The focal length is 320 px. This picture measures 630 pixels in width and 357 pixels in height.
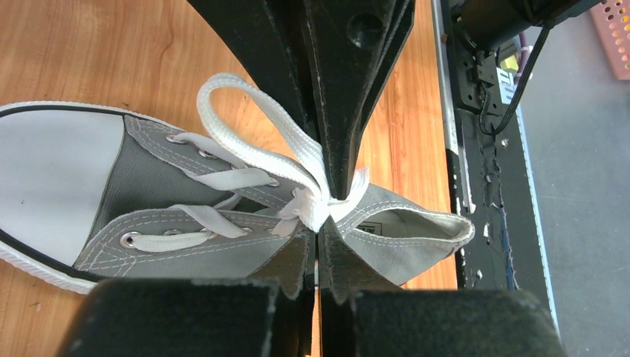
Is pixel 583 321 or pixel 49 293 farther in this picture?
pixel 583 321

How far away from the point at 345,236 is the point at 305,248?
8.7cm

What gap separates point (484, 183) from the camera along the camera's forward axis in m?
0.327

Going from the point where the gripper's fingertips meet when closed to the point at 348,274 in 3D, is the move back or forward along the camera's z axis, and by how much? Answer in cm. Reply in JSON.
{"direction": "back", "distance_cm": 6.9}

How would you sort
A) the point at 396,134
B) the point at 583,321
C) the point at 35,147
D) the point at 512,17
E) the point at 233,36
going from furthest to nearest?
the point at 583,321 > the point at 512,17 > the point at 396,134 > the point at 35,147 > the point at 233,36

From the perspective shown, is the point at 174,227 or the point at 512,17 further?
the point at 512,17

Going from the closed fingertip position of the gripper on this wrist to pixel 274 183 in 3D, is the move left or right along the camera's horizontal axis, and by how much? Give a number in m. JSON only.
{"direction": "left", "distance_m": 0.021}

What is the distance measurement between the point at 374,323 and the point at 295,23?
2.91 inches

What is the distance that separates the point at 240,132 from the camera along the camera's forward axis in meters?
0.219

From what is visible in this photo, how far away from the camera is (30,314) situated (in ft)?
0.492

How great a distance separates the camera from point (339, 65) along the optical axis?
8.0 centimetres

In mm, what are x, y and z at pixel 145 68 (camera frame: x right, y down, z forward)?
(-110, -71, 199)

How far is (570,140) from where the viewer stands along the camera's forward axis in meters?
0.430

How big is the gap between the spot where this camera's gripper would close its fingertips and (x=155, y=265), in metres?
0.079

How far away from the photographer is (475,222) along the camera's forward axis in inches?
12.19

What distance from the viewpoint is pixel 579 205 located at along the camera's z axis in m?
0.402

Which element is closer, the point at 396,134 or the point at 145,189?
the point at 145,189

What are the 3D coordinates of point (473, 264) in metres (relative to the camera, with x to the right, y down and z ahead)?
(0.141, 0.077, 0.296)

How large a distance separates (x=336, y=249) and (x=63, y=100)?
0.178 metres

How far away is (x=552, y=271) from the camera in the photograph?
34.4cm

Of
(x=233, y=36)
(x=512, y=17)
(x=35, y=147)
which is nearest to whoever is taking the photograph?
(x=233, y=36)

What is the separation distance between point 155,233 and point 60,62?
0.398ft

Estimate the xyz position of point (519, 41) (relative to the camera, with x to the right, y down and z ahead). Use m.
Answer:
(0.260, -0.183, 0.416)

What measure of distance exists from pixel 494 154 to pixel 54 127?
0.364 metres

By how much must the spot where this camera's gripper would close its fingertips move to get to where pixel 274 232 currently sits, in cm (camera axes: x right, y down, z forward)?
(-2.1, 0.7, 0.7)

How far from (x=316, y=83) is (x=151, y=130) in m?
0.102

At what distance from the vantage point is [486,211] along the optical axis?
1.050 ft
